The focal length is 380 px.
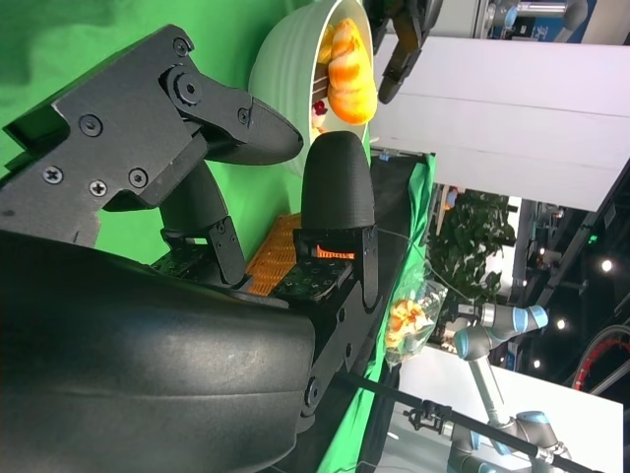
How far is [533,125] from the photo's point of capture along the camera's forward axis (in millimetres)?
2315

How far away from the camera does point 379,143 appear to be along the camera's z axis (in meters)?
2.94

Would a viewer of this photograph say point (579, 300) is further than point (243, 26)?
Yes

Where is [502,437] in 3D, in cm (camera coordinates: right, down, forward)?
(40.4, 44.5, 83.6)

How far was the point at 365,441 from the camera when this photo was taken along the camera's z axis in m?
1.12

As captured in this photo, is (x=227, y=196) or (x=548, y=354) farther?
(x=548, y=354)

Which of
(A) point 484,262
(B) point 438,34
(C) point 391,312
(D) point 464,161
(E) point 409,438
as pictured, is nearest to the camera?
(C) point 391,312

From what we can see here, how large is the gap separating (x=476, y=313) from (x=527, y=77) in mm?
1602

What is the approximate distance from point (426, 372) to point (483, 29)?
1.94m

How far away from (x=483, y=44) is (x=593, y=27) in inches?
141.31

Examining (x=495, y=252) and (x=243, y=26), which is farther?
(x=495, y=252)

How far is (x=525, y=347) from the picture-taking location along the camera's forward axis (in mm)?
5514

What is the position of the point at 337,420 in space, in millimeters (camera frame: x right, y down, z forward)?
(41, 431, 888)

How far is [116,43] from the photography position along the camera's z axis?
250mm

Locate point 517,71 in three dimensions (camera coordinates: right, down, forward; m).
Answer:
(1.110, -0.920, 2.125)

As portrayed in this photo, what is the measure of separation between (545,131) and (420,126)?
771 millimetres

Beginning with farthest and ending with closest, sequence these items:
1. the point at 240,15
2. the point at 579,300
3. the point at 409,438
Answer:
the point at 579,300 → the point at 409,438 → the point at 240,15

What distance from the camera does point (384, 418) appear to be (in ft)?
4.09

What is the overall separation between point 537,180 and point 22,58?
295.2 cm

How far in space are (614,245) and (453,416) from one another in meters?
5.37

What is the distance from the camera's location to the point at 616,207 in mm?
4809

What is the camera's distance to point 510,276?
17.873ft

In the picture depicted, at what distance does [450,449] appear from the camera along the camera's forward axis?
4.489 ft
